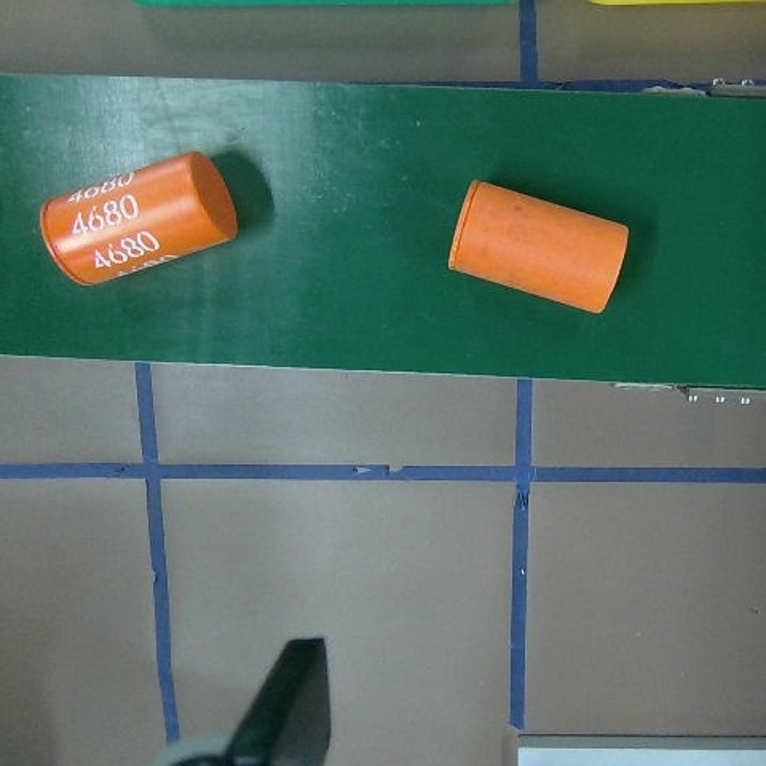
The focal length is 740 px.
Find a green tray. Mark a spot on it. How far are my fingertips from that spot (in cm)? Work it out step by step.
Where the fingertips would meet: pixel (547, 650), depth ~ 16.0 cm
Green tray: pixel (350, 176), depth ~ 38.9 cm
Forward = object depth - fingertip depth = 38.9 - 16.0 = 22.9 cm
Right of the fingertips ~ -8.7 cm
Down from the fingertips ~ -16.6 cm
Total distance = sqrt(forward**2 + right**2 + down**2) = sqrt(22.9**2 + (-8.7)**2 + (-16.6)**2) = 29.6 cm
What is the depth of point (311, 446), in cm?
48.5
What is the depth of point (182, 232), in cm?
37.2
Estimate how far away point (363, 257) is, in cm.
39.5
